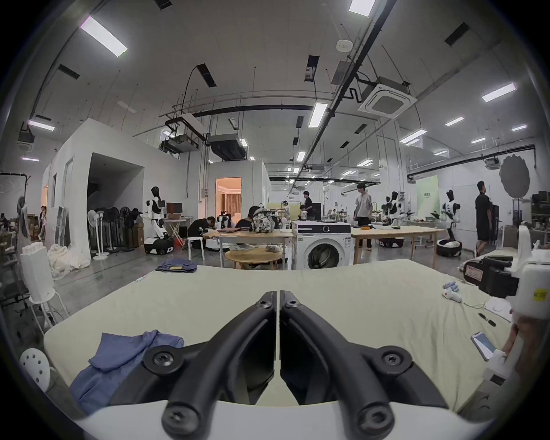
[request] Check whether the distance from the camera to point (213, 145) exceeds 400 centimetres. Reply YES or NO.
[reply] YES.
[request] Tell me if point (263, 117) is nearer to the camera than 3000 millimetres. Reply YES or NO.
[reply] NO.
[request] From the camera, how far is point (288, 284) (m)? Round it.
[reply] Roughly 0.88 metres.
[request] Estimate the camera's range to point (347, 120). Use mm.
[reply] Roughly 6099 millimetres.
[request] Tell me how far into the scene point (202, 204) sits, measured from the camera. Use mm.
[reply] Roughly 6084 millimetres.
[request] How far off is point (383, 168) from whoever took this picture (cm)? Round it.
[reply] Roughly 582 centimetres.
